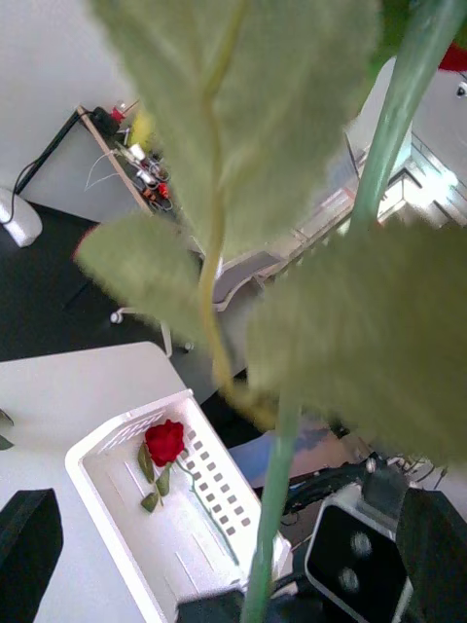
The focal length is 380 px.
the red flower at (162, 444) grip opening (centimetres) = 6.7
